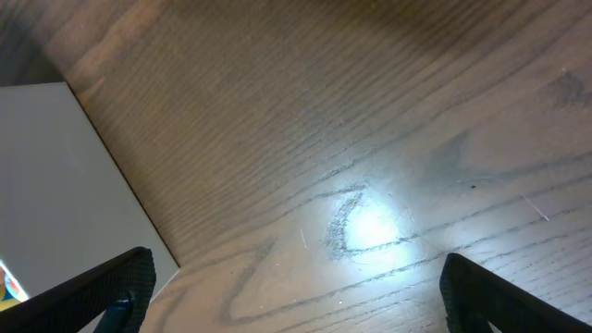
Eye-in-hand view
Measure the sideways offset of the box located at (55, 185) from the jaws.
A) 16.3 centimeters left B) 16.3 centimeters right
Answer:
A
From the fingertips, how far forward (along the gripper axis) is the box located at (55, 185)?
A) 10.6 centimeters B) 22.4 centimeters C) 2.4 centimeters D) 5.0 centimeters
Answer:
A
